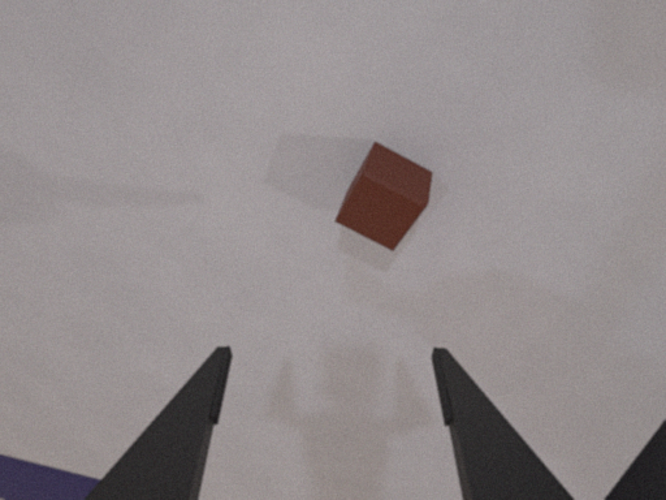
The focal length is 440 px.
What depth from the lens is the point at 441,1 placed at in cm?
14.9

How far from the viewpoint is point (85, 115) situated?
0.214 m

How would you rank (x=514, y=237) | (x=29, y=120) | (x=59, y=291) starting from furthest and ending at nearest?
(x=59, y=291)
(x=29, y=120)
(x=514, y=237)

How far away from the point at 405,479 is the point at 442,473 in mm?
38

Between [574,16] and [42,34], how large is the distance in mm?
214

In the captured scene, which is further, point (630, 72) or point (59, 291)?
point (59, 291)

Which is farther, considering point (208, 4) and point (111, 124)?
point (111, 124)

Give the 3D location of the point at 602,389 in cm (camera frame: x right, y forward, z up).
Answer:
(15.3, 24.8, -7.9)

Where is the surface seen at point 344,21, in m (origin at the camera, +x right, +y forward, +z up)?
(0.004, 0.160, 0.084)

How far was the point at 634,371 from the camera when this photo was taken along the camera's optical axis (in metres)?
0.233

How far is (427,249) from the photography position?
8.48 inches

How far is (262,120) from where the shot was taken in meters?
0.193

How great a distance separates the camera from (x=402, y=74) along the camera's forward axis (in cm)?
16.7

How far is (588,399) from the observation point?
0.837 ft

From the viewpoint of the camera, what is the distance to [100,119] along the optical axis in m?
0.213

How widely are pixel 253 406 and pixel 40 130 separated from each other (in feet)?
0.804

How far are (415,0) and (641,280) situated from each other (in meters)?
0.157
